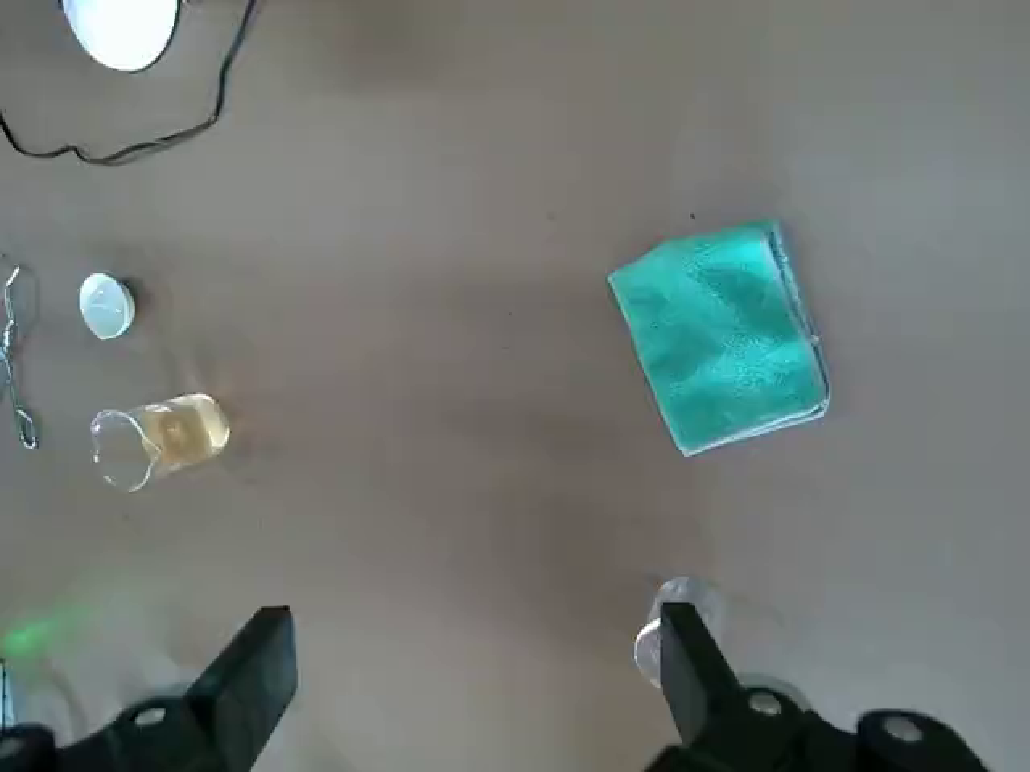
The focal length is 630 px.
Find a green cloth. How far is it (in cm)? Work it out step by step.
Pixel: (720, 328)
Opposite edges: (688, 238), (756, 434)
Size in the image = √((756 - 688)² + (434 - 238)²) = 207 px
Physical size ≈ 14.7 cm
Distance from the camera = focal length · physical size / size in the image = 630 · 14.7 / 207 = 44.7 cm
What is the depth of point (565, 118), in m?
0.456
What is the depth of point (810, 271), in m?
0.416
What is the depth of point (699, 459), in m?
0.470
